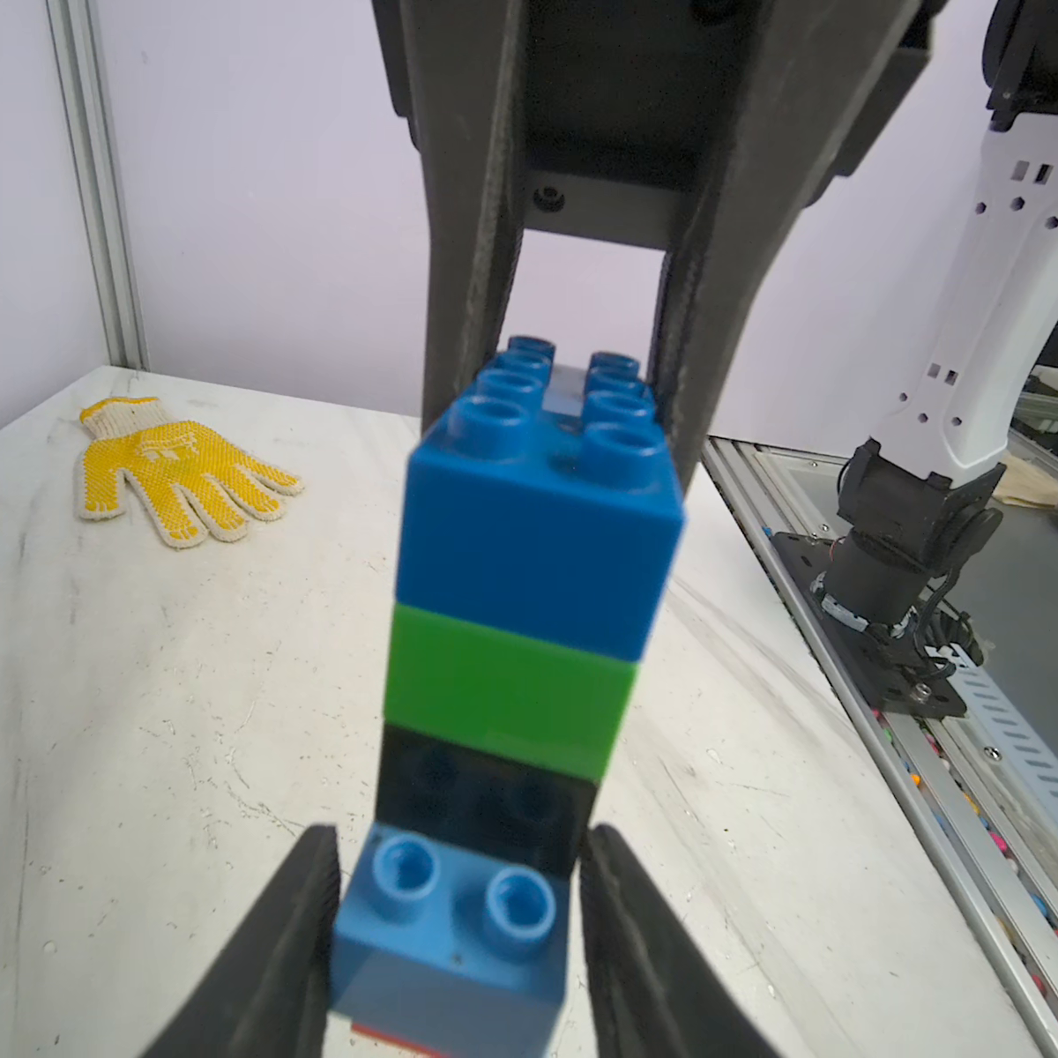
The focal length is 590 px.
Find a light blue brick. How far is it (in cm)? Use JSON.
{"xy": [450, 920], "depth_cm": 7.7}
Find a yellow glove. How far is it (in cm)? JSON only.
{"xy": [179, 465], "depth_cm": 53.1}
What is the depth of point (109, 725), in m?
0.326
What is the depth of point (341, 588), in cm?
44.6
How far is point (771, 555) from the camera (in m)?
0.578
